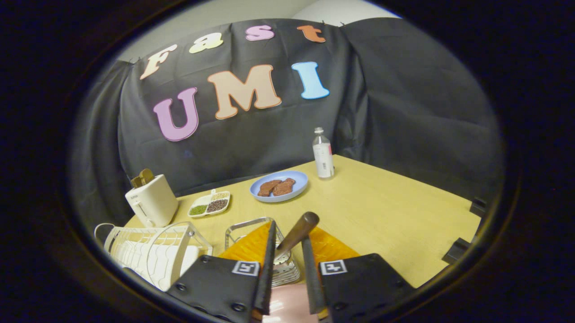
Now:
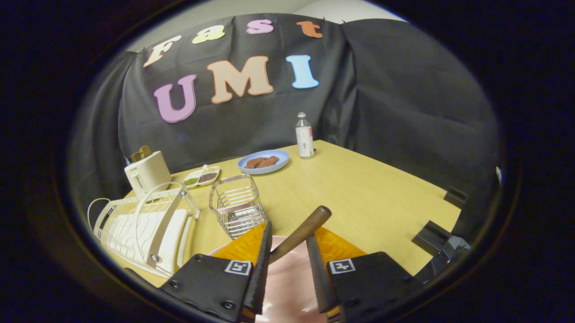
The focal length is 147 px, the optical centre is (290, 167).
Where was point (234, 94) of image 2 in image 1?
[239, 108]
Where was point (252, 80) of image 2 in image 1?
[258, 92]
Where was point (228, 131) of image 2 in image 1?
[236, 149]
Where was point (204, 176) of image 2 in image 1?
[213, 204]
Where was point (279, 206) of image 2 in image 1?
hidden
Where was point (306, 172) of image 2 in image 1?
[329, 197]
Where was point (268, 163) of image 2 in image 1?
[285, 188]
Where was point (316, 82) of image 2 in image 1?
[326, 91]
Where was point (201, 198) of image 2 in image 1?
[212, 230]
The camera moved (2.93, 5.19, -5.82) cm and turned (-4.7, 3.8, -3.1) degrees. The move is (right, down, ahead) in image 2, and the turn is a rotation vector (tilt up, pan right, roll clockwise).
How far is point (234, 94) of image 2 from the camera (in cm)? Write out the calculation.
Match in image 1: (239, 108)
Lens distortion: too large to triangulate
Estimated depth ≈ 69.5 cm
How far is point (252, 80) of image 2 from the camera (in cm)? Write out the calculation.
Match in image 1: (258, 92)
Lens distortion: too large to triangulate
Estimated depth ≈ 68.7 cm
